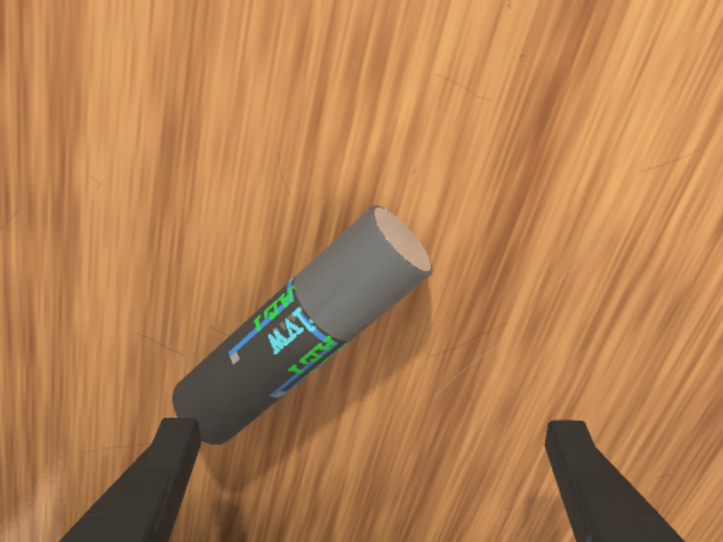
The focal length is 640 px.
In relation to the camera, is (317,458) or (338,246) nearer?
(338,246)

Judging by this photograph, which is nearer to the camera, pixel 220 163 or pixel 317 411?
pixel 220 163

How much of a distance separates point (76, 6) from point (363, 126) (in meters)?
0.058

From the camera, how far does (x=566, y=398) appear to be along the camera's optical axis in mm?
155

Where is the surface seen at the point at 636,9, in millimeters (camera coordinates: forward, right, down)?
(115, 50, -47)

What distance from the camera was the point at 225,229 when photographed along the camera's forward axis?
140 millimetres

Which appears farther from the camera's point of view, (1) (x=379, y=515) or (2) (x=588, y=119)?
(1) (x=379, y=515)

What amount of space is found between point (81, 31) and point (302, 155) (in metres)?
0.048

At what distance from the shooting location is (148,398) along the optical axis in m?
0.162

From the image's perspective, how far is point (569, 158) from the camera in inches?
5.04

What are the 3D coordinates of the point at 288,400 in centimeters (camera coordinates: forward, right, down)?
(16.0, -1.8, 3.2)

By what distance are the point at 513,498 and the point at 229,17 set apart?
0.449 feet

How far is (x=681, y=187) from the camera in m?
0.129

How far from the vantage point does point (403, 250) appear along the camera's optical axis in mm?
123

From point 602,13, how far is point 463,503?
0.409 ft

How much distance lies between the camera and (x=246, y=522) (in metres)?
0.181

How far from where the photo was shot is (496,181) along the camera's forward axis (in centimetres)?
13.1

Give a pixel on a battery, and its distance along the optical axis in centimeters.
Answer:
(304, 325), 12.8 centimeters
